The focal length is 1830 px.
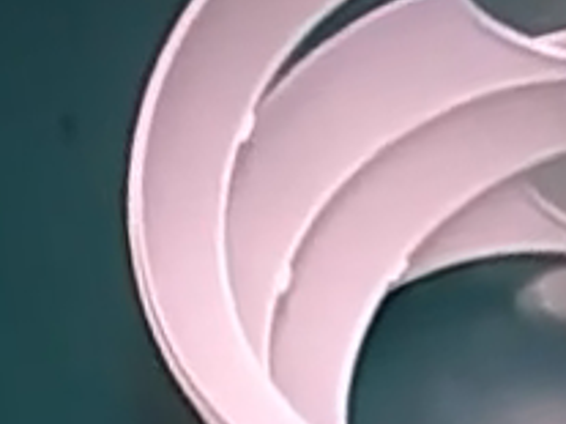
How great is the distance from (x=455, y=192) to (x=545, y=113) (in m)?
0.026

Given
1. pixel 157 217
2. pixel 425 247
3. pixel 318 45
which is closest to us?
pixel 157 217

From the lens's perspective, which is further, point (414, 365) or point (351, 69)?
point (414, 365)

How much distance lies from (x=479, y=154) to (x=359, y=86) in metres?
0.033

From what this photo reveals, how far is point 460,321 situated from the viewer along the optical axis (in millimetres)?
405

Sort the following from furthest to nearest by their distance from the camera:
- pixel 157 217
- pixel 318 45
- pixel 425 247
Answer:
pixel 425 247 > pixel 318 45 > pixel 157 217

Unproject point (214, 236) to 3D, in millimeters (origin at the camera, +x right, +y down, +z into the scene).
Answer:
(-12, 4, 326)

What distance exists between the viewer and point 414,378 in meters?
0.413

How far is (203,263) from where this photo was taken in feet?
1.058

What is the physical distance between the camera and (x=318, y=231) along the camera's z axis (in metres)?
0.363

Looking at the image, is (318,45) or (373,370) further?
(373,370)

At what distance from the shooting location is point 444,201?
0.379 meters

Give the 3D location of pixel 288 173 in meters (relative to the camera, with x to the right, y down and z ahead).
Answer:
(0.001, -0.007, 0.357)

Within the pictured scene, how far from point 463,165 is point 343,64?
0.126ft

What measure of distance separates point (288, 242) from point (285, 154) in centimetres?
1.7

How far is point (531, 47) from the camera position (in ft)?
1.182

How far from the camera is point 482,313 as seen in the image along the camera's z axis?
1.327 feet

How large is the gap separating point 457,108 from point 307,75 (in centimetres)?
3.4

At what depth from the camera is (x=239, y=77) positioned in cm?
33.2

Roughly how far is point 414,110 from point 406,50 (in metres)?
0.013

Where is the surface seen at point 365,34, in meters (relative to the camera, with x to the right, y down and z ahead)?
(0.016, -0.034, 0.354)

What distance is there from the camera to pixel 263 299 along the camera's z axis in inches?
13.96
